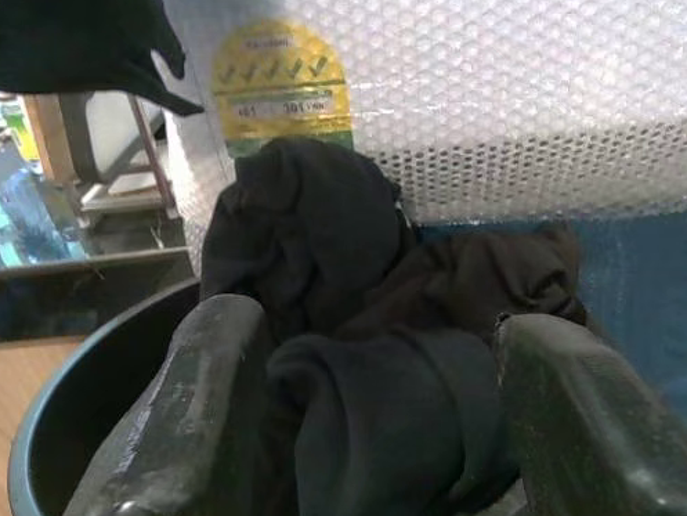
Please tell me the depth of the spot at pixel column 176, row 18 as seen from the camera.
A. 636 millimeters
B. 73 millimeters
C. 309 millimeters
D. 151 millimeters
C
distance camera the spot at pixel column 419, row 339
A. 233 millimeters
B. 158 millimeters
A
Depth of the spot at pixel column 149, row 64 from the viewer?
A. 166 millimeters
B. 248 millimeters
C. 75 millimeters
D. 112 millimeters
B
